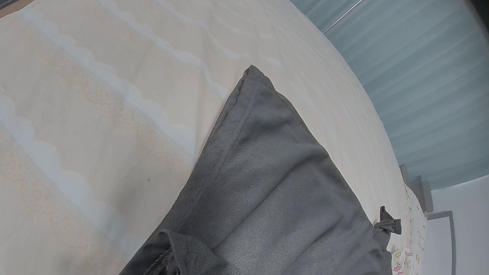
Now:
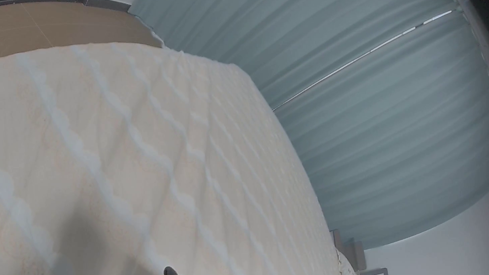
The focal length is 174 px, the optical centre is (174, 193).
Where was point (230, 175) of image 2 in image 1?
[299, 60]
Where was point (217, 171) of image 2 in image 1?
[288, 53]
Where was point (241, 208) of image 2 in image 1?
[315, 84]
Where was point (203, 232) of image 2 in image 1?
[292, 85]
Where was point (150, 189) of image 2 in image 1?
[246, 48]
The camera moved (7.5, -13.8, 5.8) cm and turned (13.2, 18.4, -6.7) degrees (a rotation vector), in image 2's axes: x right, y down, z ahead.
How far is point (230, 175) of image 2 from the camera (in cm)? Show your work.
In image 1: (299, 60)
Lens distortion: too large to triangulate
Depth ~ 31.0 cm
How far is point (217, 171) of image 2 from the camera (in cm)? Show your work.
In image 1: (288, 53)
Lens distortion: too large to triangulate
Depth ~ 28.7 cm
